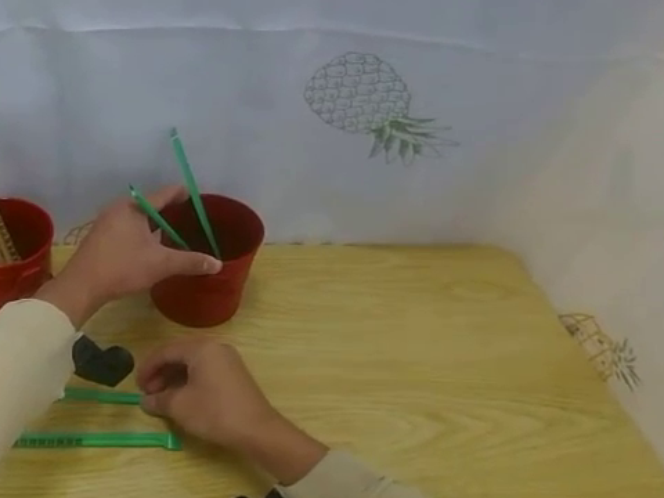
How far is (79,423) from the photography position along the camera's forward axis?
1.720 ft

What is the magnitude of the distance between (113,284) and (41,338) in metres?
0.09

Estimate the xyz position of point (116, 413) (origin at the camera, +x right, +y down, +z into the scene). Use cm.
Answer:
(-18.4, 16.4, 54.5)

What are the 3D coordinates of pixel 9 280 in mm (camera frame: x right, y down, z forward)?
(-275, 33, 511)

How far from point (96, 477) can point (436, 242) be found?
1.568 ft

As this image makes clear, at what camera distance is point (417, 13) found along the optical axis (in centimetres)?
55.6

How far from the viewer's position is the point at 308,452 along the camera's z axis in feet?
1.56

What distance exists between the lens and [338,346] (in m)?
0.67

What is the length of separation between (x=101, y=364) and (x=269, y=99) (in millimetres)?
315

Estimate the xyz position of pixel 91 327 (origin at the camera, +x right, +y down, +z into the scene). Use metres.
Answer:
(-0.231, 0.090, 0.606)

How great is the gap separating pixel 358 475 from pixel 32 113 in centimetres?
40.7

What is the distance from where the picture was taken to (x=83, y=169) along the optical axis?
0.58 meters

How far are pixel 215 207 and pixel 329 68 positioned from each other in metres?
0.17

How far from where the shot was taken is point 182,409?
493 mm

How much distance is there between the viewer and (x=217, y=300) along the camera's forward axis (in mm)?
606

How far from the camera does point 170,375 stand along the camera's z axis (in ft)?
1.83

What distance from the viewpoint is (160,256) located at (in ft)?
1.65

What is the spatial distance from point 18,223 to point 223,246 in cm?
20.0
